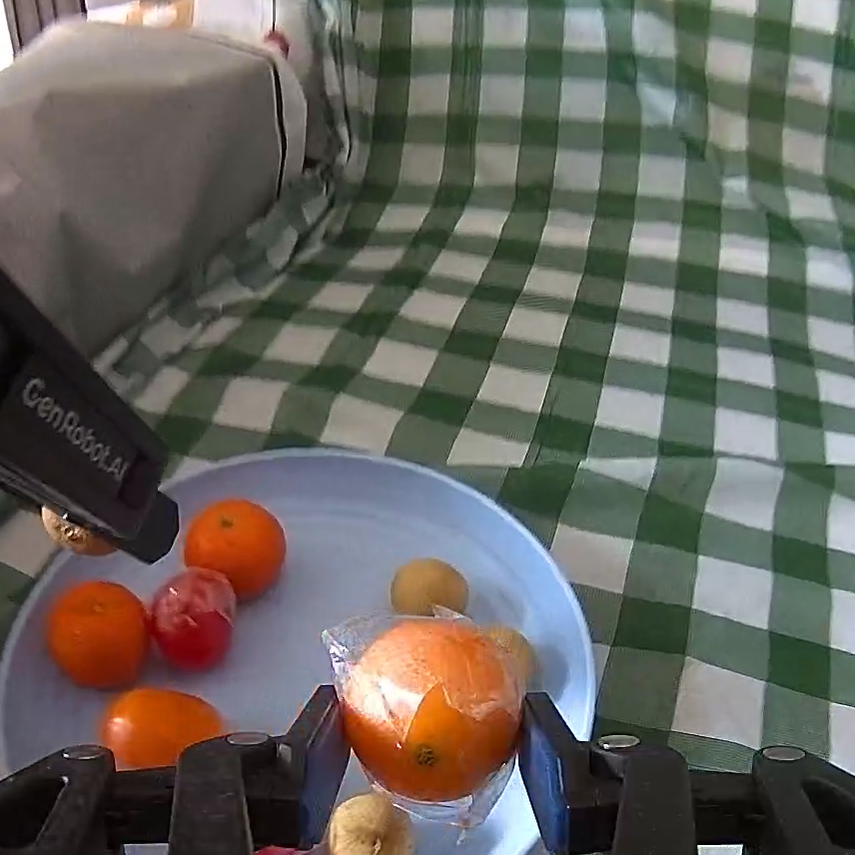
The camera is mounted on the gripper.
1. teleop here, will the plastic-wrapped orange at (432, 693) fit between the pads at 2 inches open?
yes
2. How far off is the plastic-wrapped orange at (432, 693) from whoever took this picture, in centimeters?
approximately 12.3 centimeters
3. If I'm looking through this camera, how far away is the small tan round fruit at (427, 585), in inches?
approximately 10.2 inches
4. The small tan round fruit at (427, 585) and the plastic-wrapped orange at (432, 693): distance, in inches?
approximately 5.3 inches
